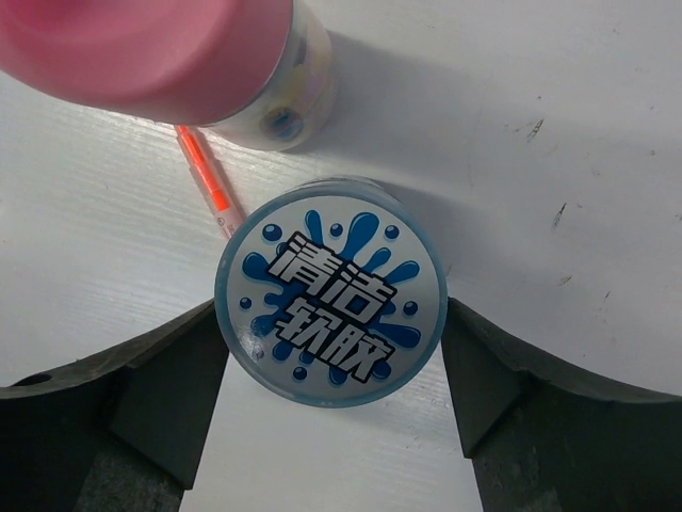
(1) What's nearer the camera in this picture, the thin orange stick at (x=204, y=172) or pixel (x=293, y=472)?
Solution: thin orange stick at (x=204, y=172)
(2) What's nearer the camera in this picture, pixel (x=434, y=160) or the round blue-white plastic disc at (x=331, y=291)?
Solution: round blue-white plastic disc at (x=331, y=291)
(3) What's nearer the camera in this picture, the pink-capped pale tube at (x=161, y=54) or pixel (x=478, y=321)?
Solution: pink-capped pale tube at (x=161, y=54)
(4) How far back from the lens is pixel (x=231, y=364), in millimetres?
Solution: 195
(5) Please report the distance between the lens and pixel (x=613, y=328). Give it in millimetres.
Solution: 185
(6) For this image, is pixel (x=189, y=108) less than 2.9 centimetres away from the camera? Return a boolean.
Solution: false
